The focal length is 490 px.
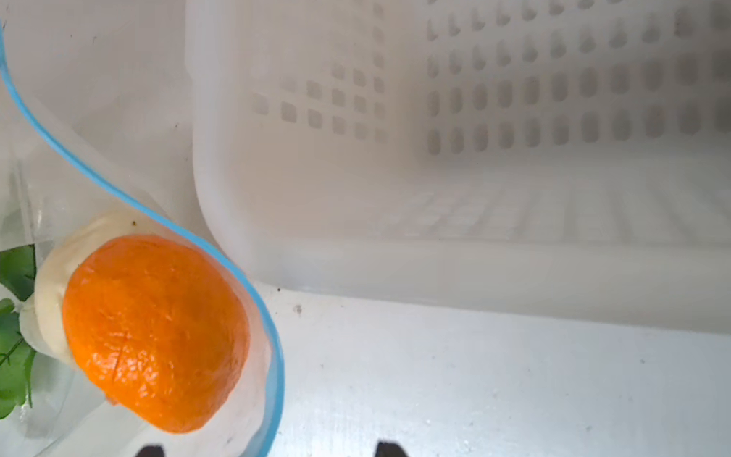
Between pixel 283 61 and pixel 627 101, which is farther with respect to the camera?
pixel 627 101

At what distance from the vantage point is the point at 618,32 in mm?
200

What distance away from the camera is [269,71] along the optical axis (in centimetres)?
16.0

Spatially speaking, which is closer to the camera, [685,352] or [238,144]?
[238,144]

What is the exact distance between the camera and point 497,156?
0.216 meters

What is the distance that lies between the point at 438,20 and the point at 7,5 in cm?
37.8

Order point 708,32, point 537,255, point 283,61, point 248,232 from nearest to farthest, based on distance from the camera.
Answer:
point 537,255 < point 248,232 < point 283,61 < point 708,32

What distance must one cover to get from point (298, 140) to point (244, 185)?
0.034 m

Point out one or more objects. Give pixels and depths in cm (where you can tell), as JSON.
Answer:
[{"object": "table", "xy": [535, 450], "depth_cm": 21.2}, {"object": "orange", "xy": [158, 333]}, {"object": "basket", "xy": [222, 110], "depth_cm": 14.6}]

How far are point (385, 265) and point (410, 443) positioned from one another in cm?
13.2

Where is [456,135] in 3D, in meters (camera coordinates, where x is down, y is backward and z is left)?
(-0.039, -0.222, -0.037)

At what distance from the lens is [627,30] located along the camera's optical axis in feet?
0.652

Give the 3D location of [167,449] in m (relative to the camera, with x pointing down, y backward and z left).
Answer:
(0.121, -0.276, 0.117)

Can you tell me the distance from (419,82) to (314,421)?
0.161 m

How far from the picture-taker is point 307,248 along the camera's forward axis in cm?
13.3

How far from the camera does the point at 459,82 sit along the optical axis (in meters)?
0.221

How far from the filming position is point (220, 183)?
14.3 centimetres

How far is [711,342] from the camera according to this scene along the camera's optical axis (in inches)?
7.61
